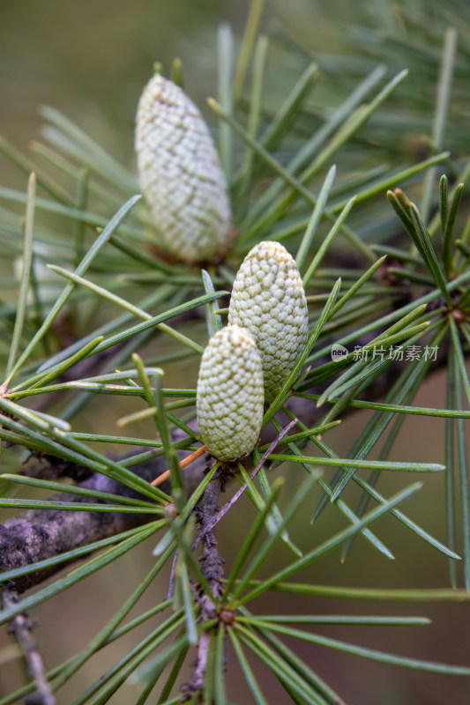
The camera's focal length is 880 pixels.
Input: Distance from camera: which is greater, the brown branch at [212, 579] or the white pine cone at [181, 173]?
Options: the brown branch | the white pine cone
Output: the white pine cone
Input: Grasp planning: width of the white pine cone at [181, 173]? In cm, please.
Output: 1.8 cm.
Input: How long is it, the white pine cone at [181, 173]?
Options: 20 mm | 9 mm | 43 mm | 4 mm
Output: 43 mm
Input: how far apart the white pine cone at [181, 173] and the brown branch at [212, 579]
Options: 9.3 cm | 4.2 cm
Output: 9.3 cm
